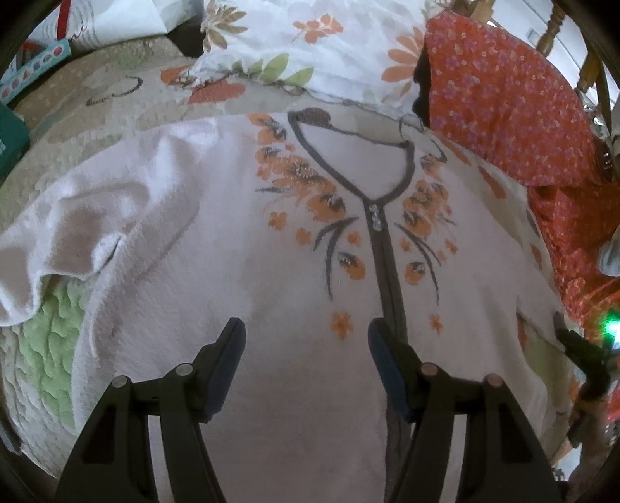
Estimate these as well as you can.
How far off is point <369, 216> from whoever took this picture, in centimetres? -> 21.5 cm
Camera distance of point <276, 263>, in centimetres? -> 17.2 cm
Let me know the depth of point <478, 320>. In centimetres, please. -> 17.7 cm
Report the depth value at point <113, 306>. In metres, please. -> 0.119 m
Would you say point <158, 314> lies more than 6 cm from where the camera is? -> yes
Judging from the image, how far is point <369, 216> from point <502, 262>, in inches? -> 7.6 in
